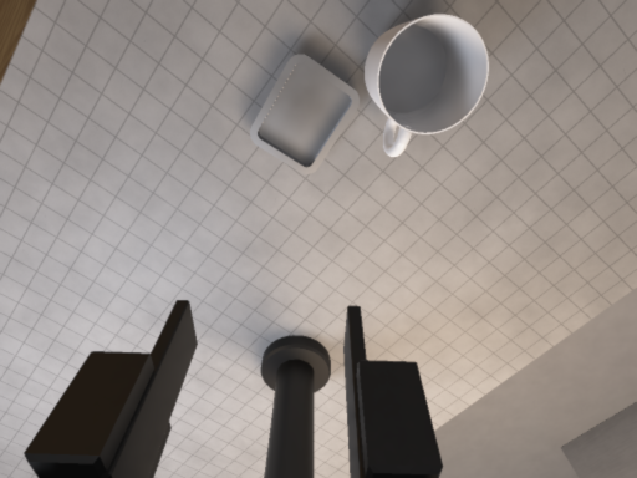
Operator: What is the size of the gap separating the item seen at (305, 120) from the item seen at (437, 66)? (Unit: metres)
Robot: 0.009 m.
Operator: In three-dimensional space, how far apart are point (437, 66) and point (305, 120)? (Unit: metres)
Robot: 0.128 m.
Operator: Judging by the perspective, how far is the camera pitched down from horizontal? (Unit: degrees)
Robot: 63 deg.
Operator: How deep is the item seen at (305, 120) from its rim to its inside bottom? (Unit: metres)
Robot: 0.011 m.
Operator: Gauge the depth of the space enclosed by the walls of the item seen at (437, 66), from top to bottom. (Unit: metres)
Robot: 0.087 m.
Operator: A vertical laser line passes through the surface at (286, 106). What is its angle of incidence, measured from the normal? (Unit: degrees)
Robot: 0 deg.
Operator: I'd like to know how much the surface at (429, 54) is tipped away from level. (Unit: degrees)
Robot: 0 deg.
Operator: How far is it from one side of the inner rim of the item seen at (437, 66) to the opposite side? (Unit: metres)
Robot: 0.075 m.
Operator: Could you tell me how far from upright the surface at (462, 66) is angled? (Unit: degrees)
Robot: 1 deg.
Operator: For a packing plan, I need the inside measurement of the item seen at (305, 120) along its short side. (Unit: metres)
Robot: 0.059 m.
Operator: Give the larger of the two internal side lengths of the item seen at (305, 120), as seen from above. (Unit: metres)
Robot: 0.077 m.
